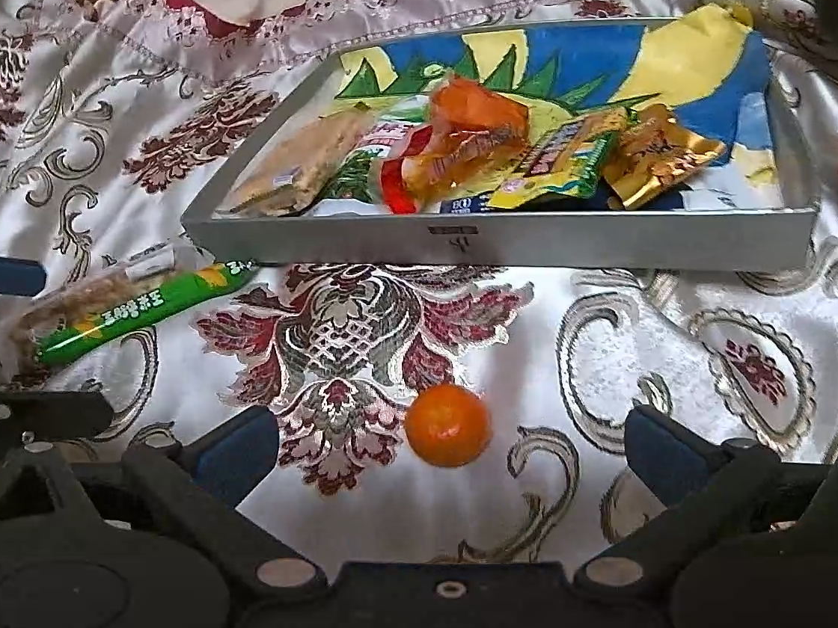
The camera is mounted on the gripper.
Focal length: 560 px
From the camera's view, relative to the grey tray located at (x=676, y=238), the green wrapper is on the left.
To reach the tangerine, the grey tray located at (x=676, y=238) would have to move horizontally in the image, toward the left.
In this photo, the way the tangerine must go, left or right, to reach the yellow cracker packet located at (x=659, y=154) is right.
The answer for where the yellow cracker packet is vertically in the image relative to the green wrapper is up.
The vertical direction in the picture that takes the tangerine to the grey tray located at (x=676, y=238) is up.
